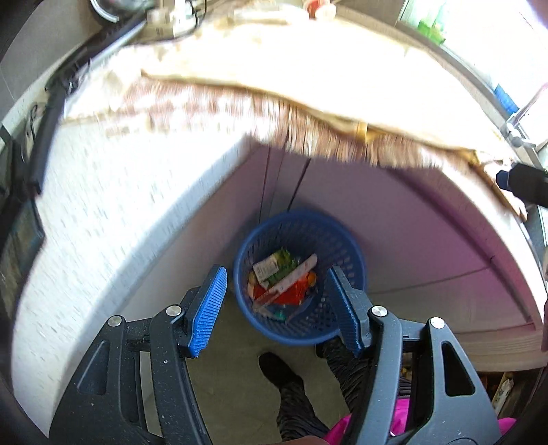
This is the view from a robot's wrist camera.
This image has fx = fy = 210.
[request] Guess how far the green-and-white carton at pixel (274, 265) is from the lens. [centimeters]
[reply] approximately 52.4 centimeters
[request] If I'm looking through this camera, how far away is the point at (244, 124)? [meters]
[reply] approximately 0.153 meters
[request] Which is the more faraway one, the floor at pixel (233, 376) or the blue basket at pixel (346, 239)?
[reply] the floor
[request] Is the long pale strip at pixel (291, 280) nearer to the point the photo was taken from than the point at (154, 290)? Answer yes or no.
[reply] no
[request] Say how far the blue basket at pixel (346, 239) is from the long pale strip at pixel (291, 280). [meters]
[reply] approximately 0.163 meters
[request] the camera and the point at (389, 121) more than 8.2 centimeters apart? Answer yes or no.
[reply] yes
